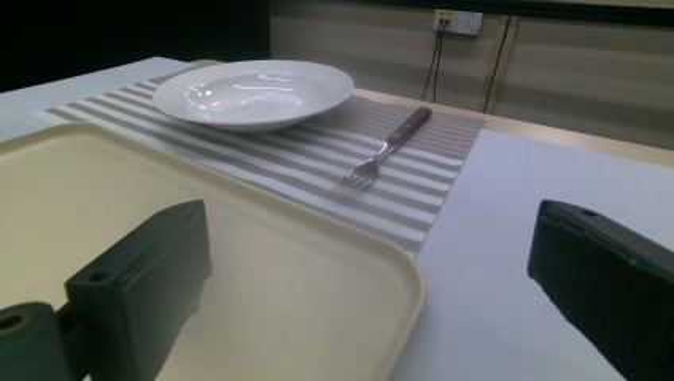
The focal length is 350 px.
Point to the placemat, then give the depth in millimetres. x=318, y=162, 308 mm
Judge whether pixel x=650, y=138 lies more than 2300 mm away from the camera. nope
Which of pixel x=569, y=340 or the fork is the shorter distance from the camera? pixel x=569, y=340
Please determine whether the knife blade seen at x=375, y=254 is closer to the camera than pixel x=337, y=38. no knife blade in view
